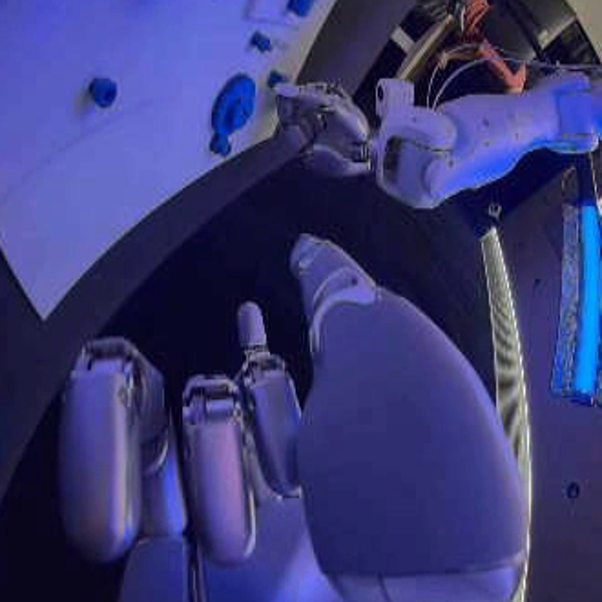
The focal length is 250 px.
Checking: how far is the spot at (455, 263) from my camera right now?
1. 163.6 cm
2. 331.4 cm
1.
Between the spot at (179, 234) and the spot at (137, 124), which is at greater depth?
1. the spot at (179, 234)
2. the spot at (137, 124)
1.
Report the depth difference of the spot at (529, 249) with respect to the spot at (108, 238).
1. 146.1 cm
2. 302.1 cm
3. 210.1 cm
4. 434.4 cm
1.
What is the distance between the camera and the spot at (165, 137)?
1. 12.9 cm
2. 8.4 cm
3. 19.7 cm
4. 30.3 cm
3.
For this image, determine the depth of the spot at (210, 201).
1. 26.4 cm
2. 55.7 cm
3. 38.3 cm
3.
The spot at (210, 201) and the spot at (455, 263): distance?
1. 96.0 cm
2. 27.1 cm
3. 51.0 cm
4. 180.8 cm
4.
